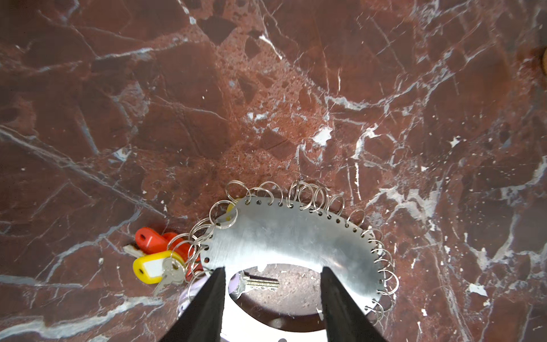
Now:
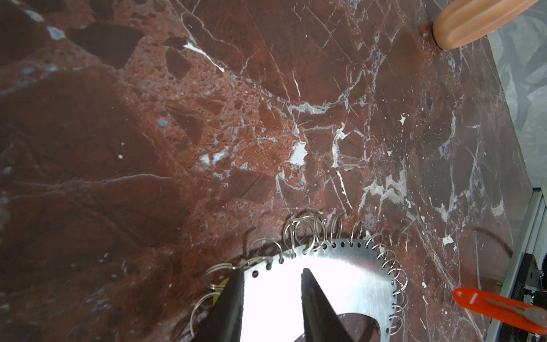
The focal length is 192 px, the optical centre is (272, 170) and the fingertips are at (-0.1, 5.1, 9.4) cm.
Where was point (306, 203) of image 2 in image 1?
[317, 177]
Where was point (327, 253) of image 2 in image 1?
[321, 219]
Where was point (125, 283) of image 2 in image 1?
[185, 170]
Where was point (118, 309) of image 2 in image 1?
[178, 183]
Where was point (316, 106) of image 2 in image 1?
[352, 102]
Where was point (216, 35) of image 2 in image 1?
[284, 32]
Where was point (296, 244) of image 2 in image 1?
[297, 199]
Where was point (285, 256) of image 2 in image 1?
[284, 202]
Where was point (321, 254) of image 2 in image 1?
[315, 217]
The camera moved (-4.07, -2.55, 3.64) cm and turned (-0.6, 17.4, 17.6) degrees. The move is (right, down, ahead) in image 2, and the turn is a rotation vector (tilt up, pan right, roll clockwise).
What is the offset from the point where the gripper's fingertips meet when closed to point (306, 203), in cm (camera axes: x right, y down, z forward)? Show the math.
In image 1: (317, 177)
Lens distortion: small
Corrected for the turn = (317, 177) rotated by (0.6, -17.4, -17.6) degrees = (258, 170)
Parallax in x = 258 − 306 = -48 px
Pixels from centre = 258 − 272 = -14 px
Depth = (focal length × move right − pixels from centre × move ahead) ÷ parallax = (192 × (-4.07) − (-14) × 3.64) ÷ (-48) = (-781.44 − (-50.96)) ÷ (-48) = -730.48 ÷ (-48) = 15.2 cm
Right of the camera = (x − centre x) × depth ÷ focal length = (306 − 272) × 15.2 ÷ 192 = 2.7 cm
Down from the camera = (y − centre y) × depth ÷ focal length = (203 − 170) × 15.2 ÷ 192 = 2.6 cm
Offset = (right, down, depth) − fingertips = (2.7, 2.6, 15.2) − (-0.1, 5.1, 9.4) = (2.8, -2.5, 5.8) cm
Is that point where the fingertips would close? no
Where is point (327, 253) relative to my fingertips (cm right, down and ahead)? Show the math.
In image 1: (321, 219)
Lens distortion: small
Corrected for the turn = (321, 219) rotated by (0.6, -17.4, -17.6) degrees = (274, 207)
Parallax in x = 274 − 327 = -53 px
Pixels from centre = 274 − 272 = 2 px
Depth = (focal length × move right − pixels from centre × move ahead) ÷ parallax = (192 × (-4.07) − 2 × 3.64) ÷ (-53) = (-781.44 − 7.28) ÷ (-53) = -788.72 ÷ (-53) = 14.9 cm
Right of the camera ≈ 4.3 cm
Down from the camera ≈ 6.0 cm
Offset = (right, down, depth) − fingertips = (4.3, 6.0, 14.9) − (-0.1, 5.1, 9.4) = (4.4, 0.9, 5.5) cm
Is that point where the fingertips would close? no
